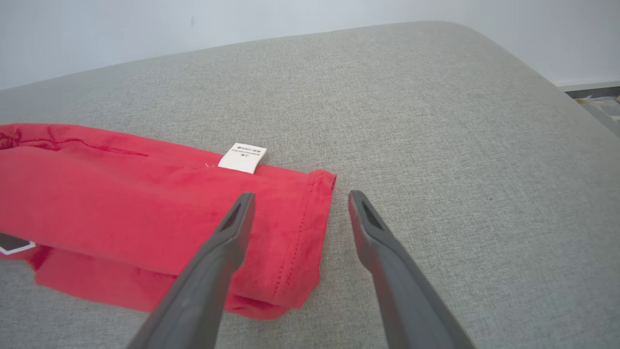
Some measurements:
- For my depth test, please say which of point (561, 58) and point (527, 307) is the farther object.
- Point (561, 58).
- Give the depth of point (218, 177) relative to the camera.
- 16.0cm.
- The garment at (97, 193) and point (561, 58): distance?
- 98.2cm.
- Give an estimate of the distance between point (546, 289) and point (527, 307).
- 1.9cm.
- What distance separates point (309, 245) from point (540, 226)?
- 16.2cm.
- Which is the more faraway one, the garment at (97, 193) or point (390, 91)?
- Point (390, 91).
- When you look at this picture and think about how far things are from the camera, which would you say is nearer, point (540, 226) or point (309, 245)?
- Point (309, 245).
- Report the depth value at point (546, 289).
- 13.9cm.
